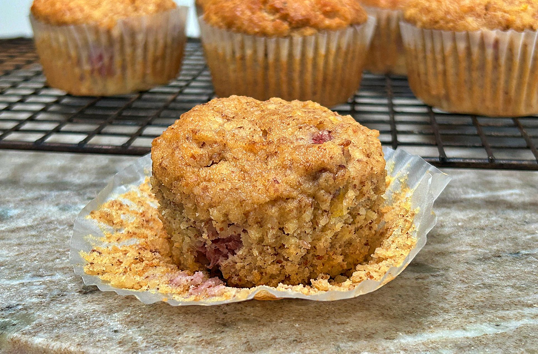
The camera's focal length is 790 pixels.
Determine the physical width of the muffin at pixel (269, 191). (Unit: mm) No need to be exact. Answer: 67 mm.
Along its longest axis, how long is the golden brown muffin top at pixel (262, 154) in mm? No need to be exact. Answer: 66 mm.
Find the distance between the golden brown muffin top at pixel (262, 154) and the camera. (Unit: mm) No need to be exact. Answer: 228 mm.
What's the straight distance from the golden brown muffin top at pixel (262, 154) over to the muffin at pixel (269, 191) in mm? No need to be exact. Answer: 15 mm.
